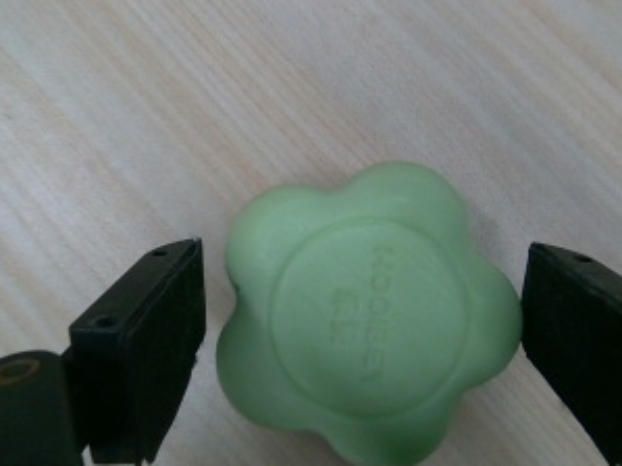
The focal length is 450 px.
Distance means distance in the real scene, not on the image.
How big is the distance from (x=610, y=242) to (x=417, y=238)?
7.3 cm

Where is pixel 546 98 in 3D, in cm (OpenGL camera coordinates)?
(6.6, 3.8, -12.5)

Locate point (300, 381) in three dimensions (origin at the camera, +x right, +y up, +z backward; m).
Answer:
(-0.002, -0.029, -0.087)

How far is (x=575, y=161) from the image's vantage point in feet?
0.41

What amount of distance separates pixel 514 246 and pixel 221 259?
81mm

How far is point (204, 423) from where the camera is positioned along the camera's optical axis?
123 millimetres

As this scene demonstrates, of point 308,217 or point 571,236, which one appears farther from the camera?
point 571,236

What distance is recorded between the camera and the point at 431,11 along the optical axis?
0.406 ft

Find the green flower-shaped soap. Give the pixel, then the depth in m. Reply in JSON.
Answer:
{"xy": [367, 317], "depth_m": 0.087}

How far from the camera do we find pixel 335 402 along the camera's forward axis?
0.09m

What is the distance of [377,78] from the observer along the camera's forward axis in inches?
4.89

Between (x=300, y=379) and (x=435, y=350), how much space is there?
27 mm

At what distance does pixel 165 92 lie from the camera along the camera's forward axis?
123 mm

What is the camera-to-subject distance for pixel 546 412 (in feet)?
0.41

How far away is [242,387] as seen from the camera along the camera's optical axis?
0.09 m

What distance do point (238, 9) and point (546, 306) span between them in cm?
10.6
